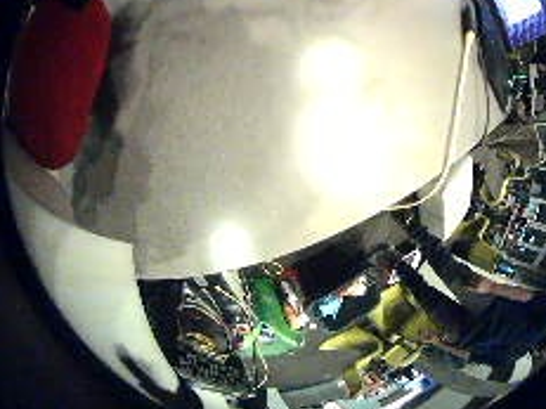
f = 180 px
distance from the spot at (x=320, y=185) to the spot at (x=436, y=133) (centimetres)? 16.4 centimetres
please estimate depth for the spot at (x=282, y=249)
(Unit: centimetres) 15.3 centimetres
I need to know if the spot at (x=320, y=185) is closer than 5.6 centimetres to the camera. No
